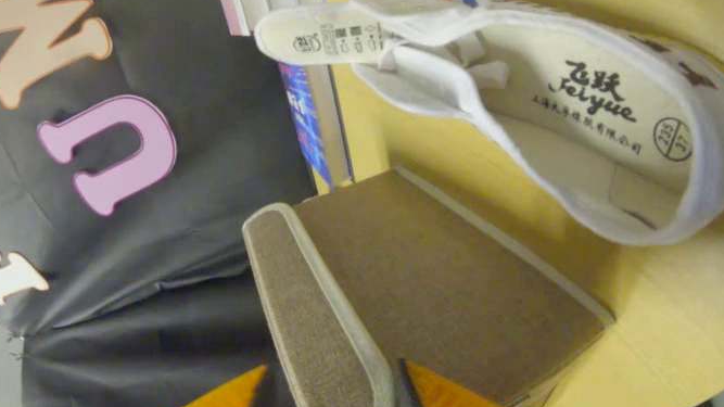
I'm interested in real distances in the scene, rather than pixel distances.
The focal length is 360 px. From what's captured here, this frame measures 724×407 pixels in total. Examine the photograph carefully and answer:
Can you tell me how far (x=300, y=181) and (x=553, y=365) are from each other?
87.1cm

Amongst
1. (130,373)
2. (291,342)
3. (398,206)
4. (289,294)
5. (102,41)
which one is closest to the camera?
(291,342)

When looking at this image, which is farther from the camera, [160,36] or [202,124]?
[202,124]

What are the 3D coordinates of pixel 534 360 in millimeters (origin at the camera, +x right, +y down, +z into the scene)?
(87, 86, 145)

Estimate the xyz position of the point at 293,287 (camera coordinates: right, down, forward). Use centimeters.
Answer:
(-4.2, 5.8, 20.9)

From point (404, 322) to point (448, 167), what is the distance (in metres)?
0.165

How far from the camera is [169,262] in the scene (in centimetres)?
94.1

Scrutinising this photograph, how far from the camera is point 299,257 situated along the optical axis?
0.768 ft

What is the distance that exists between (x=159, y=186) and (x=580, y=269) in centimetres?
91.9

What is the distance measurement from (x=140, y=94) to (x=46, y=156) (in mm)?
322

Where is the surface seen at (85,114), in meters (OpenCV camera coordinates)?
(-0.644, -0.263, 0.632)

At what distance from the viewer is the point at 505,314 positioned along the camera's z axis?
0.175 meters

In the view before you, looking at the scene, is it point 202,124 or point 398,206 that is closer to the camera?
point 398,206

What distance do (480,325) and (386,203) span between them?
154 millimetres

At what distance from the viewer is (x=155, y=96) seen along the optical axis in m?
0.694

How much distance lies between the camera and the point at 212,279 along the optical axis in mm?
950

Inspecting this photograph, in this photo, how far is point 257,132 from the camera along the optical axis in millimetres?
848

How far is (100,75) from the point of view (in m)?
0.601

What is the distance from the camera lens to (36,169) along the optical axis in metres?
0.631

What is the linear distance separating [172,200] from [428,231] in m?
0.814

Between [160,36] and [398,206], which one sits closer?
[398,206]

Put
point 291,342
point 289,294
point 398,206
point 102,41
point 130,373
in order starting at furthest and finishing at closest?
point 130,373, point 102,41, point 398,206, point 289,294, point 291,342

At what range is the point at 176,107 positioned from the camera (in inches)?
28.90
